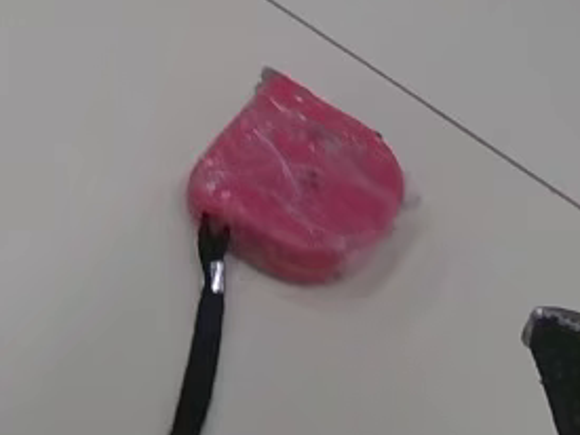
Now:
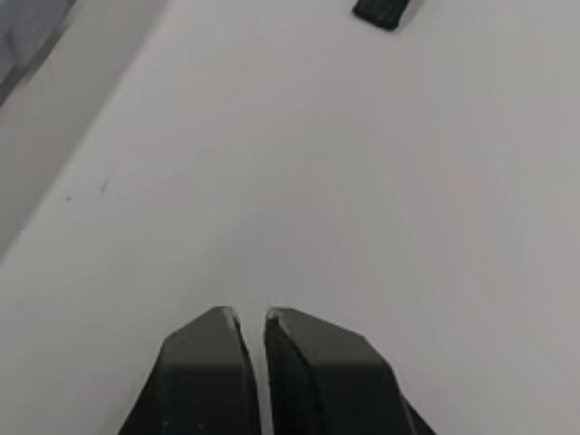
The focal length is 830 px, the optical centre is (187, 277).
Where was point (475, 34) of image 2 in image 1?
out of view
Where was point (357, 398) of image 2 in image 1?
on the gripper
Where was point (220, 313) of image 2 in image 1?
out of view
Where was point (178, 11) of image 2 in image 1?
out of view
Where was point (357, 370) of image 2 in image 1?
on the gripper
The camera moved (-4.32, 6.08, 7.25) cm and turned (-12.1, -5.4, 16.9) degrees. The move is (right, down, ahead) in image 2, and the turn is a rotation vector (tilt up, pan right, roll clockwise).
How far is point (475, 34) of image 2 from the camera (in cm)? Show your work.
Match in image 1: out of view, so can't triangulate
Depth ≈ 12.5 cm
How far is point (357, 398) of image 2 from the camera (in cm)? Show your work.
Match in image 1: it moves with the camera, so can't triangulate
Depth ≈ 7.3 cm
